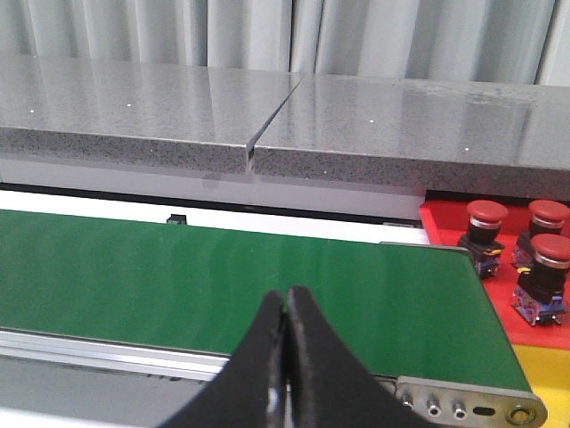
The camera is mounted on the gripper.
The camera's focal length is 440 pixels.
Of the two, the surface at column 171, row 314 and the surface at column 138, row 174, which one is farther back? The surface at column 138, row 174 is farther.
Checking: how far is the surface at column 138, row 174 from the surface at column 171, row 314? My estimate is 13.3 inches.
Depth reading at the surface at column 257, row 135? It's 23.3 inches away.
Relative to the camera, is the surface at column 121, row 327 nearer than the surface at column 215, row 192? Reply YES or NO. YES
